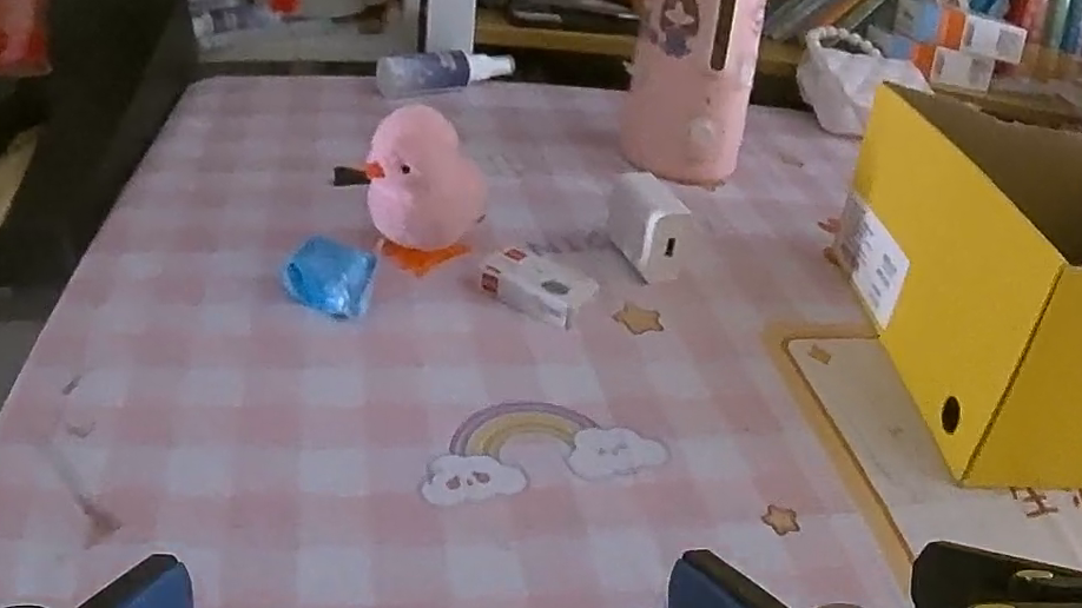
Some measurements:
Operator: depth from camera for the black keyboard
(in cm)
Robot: The distance from the camera to the black keyboard comes out to 54.5 centimetres.
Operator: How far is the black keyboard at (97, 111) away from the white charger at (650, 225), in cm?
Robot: The white charger lies at a distance from the black keyboard of about 36.5 centimetres.
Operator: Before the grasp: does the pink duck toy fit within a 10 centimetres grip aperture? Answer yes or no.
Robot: yes
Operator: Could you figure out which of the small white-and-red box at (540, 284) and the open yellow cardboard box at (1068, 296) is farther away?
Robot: Between the small white-and-red box at (540, 284) and the open yellow cardboard box at (1068, 296), the greater distance from the camera belongs to the small white-and-red box.
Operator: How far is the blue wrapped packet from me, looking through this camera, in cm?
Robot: Along the camera's viewing axis, the blue wrapped packet is 41.8 centimetres out.
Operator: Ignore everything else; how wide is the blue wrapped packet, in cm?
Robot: In reality, the blue wrapped packet is 4.6 centimetres wide.
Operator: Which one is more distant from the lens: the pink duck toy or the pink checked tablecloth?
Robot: Of the pink duck toy and the pink checked tablecloth, the one sitting further away is the pink duck toy.
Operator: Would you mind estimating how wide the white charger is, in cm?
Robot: Side to side, the width of the white charger is about 5.9 centimetres.
